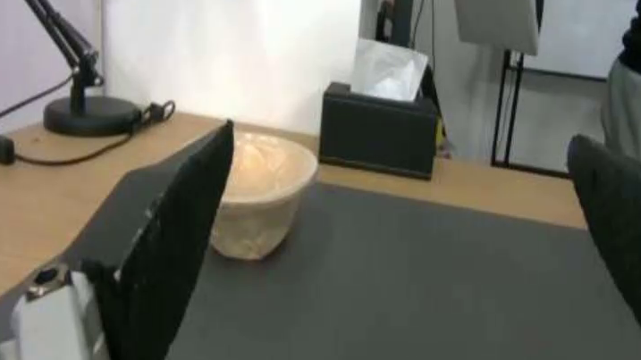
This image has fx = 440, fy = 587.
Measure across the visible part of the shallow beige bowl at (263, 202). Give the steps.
True size ≈ 15.4 cm
Edges: (251, 260), (278, 137)
Size in pixels = √((278 − 251)² + (260 − 137)²) = 126 px
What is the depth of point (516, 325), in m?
0.423
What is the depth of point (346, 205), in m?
0.611
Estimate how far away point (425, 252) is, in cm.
52.6
